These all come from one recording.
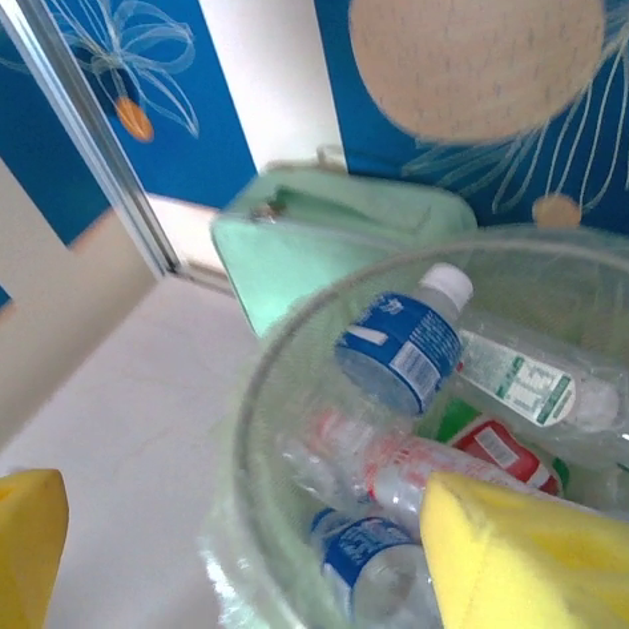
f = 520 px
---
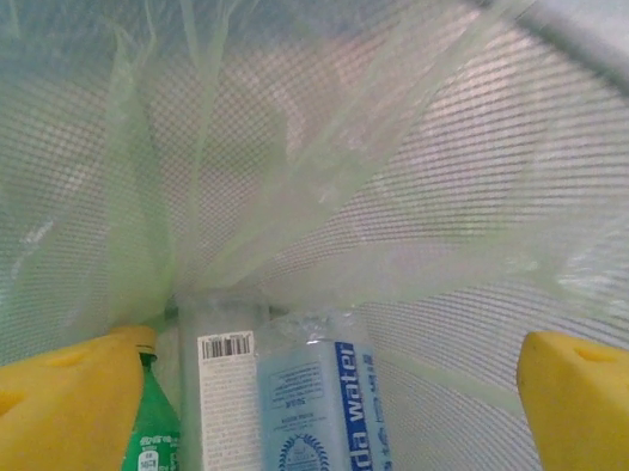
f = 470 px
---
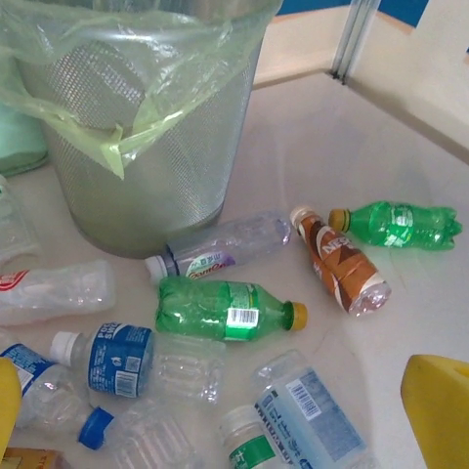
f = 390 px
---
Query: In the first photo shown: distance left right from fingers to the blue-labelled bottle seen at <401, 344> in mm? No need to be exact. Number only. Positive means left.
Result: -87
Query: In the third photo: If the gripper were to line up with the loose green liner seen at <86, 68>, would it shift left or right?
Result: left
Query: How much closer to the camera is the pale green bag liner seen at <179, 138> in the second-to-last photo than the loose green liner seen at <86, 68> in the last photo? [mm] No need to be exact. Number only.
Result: 85
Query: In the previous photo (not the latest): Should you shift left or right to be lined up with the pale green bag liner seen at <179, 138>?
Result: left
